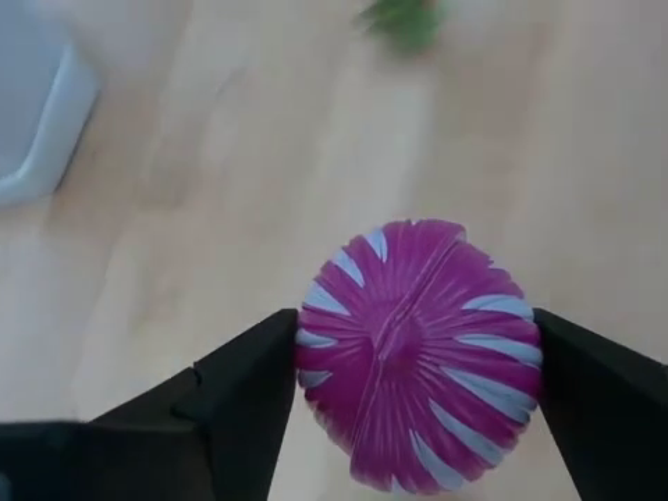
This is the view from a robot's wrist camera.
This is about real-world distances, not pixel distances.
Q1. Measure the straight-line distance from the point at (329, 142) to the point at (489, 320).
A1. Roughly 6.2 inches in a straight line.

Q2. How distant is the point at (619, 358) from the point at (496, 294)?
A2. ~1.0 inches

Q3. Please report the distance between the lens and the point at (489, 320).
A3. That's 3.3 inches.

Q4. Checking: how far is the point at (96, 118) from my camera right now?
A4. Looks like 10.3 inches.

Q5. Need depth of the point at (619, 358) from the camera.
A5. Approximately 2.9 inches.

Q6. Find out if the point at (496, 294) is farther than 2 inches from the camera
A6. Yes.

